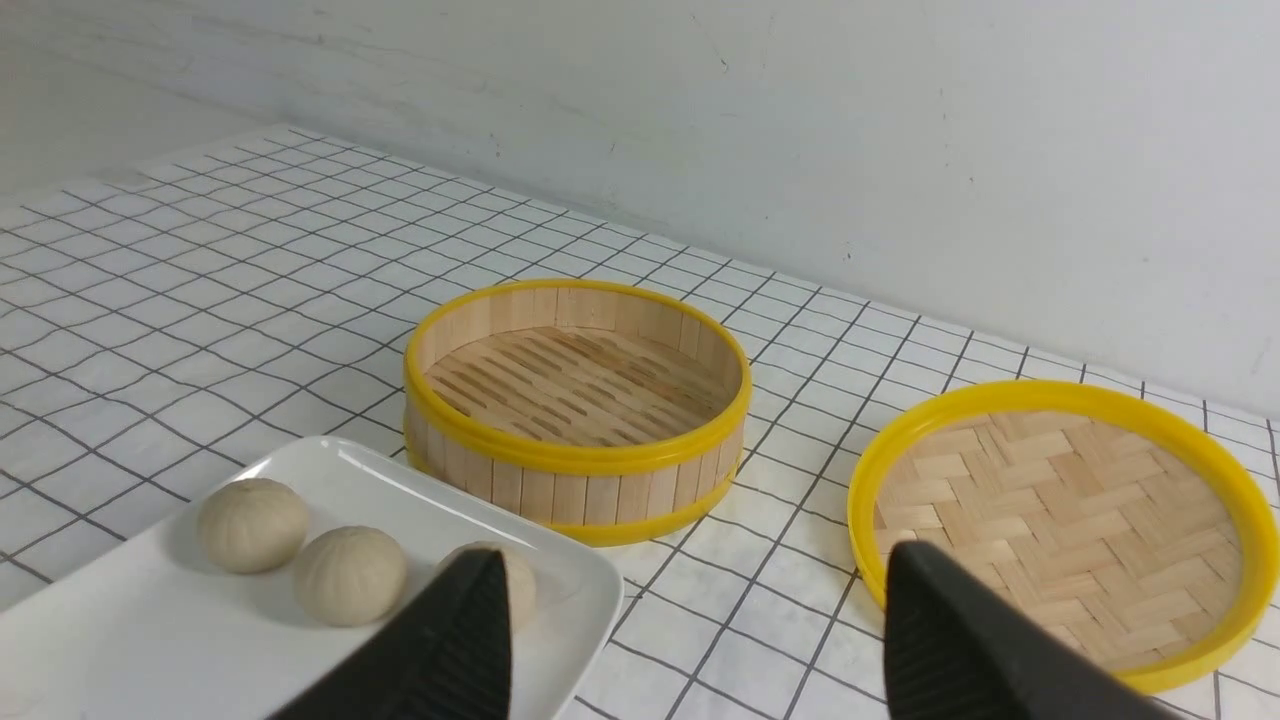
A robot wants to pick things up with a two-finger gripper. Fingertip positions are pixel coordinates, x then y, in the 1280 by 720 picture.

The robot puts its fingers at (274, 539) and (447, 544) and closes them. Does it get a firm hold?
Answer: No

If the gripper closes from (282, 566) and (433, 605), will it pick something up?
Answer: Yes

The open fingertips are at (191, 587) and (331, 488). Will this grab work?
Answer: Yes

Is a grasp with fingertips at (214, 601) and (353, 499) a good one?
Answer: No

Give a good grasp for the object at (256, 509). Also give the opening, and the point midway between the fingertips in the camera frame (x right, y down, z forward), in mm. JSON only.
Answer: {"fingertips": [[175, 549], [329, 510]], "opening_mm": 74, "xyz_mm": [-210, 80, 475]}

